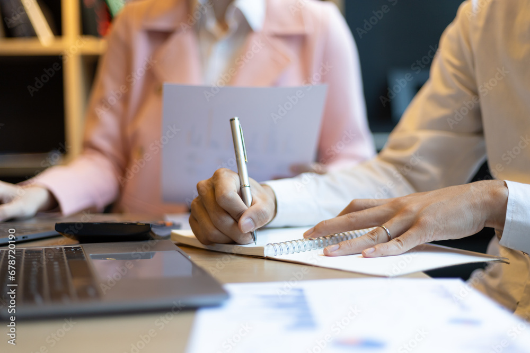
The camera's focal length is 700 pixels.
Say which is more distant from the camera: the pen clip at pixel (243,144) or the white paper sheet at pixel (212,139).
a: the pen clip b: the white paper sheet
b: the white paper sheet
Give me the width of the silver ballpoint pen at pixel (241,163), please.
11 mm
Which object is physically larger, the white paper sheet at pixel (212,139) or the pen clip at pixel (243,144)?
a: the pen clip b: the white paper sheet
b: the white paper sheet
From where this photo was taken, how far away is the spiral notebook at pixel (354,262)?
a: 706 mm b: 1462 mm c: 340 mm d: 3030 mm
a: 706 mm
